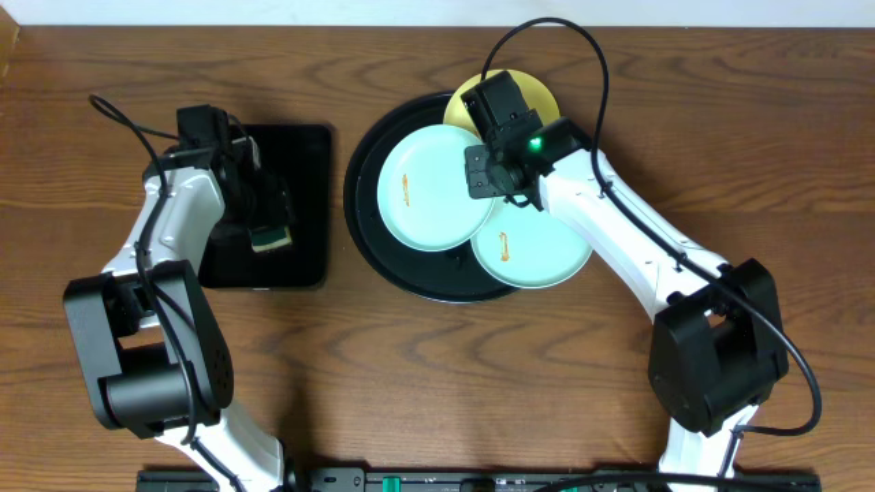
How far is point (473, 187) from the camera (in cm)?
77.6
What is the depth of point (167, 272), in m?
0.469
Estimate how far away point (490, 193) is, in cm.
77.9
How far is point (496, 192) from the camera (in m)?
0.779
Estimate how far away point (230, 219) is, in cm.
77.7
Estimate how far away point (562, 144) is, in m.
0.594
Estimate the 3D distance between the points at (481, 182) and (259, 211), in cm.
29.3
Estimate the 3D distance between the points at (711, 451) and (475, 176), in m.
0.399
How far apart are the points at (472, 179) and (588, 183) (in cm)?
23.7
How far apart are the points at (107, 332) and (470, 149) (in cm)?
45.9
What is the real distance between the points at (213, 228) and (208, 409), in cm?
38.7
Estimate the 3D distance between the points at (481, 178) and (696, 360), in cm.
38.2
